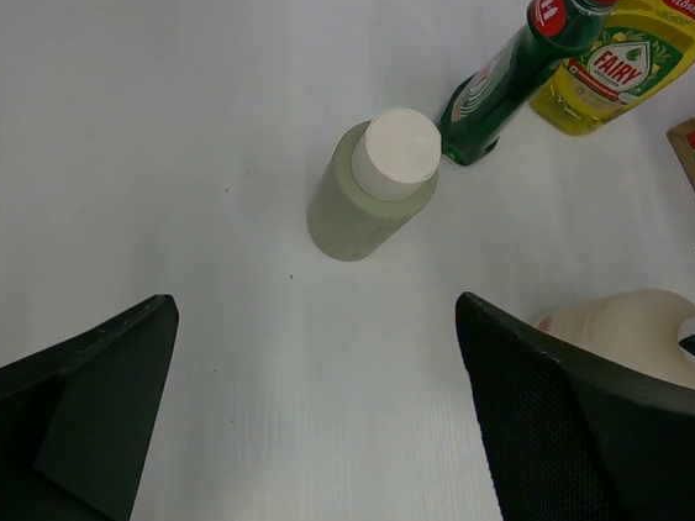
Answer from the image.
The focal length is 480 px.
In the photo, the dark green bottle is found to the right of the gripper.
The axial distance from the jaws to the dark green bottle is 22.1 cm.
